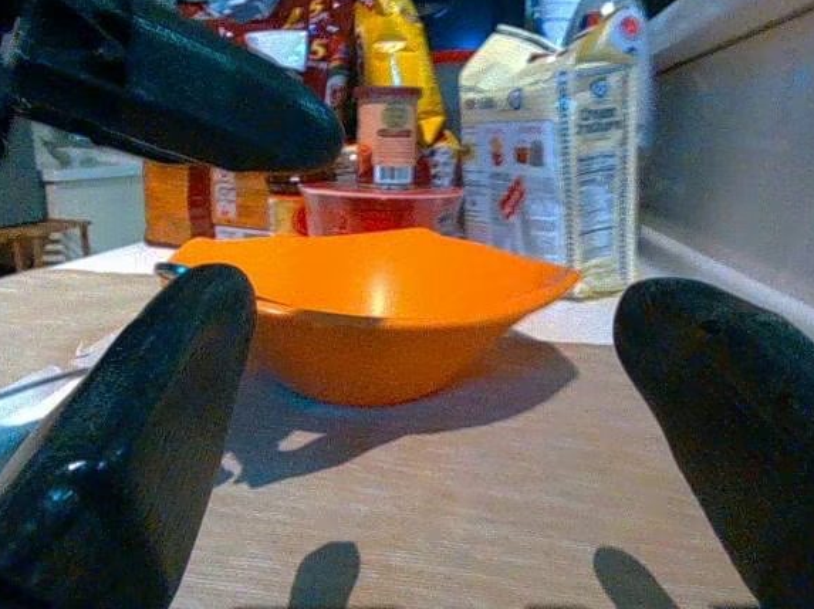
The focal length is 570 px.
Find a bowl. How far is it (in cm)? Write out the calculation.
Position in the image: (340, 210)
Edge pixels: (307, 209), (458, 209)
Span in pixels = 458 - 307 = 151 px
Actual span ~ 11.2 cm
Depth = focal length * actual span / span in pixels = 570 * 11.2 / 151 = 42.3 cm
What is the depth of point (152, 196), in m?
0.598
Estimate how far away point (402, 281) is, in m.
0.353
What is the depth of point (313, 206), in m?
0.428
